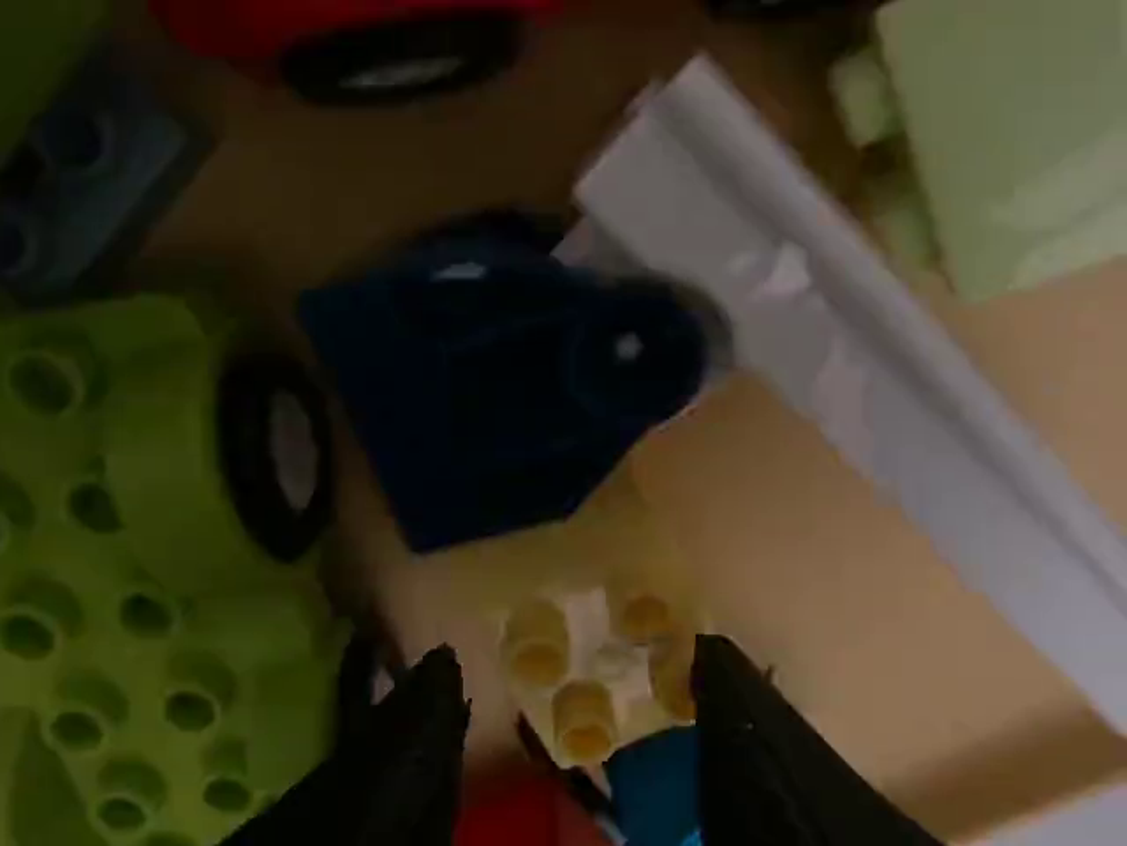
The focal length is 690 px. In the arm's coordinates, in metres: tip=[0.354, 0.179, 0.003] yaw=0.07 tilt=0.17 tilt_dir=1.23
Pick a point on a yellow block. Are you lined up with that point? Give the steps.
Yellow block: pixel (617, 667)
Going straight down, the gripper lands at: (579, 656)
Gap right in the image ~ 0.006 m
Gap up in the image ~ -0.002 m
Image right, in the arm's axes = (cos(yaw), sin(yaw)) = (cos(0.07), sin(0.07)) = (0.998, 0.070)
Image up, in the arm's axes = (-sin(yaw), cos(yaw)) = (-0.070, 0.998)
Move = gap right * image right + gap up * image up = 0.006 * (0.998, 0.070) + (-0.002) * (-0.070, 0.998) = (0.006, -0.002) m
Goal = tip + move = (0.354, 0.179) + (0.006, -0.002) = (0.360, 0.177) m
Length of the move = sqrt(0.006**2 + (-0.002)**2) = 0.006 m
Lined up (within 0.02 m)? 0.006 < 0.02, so yes
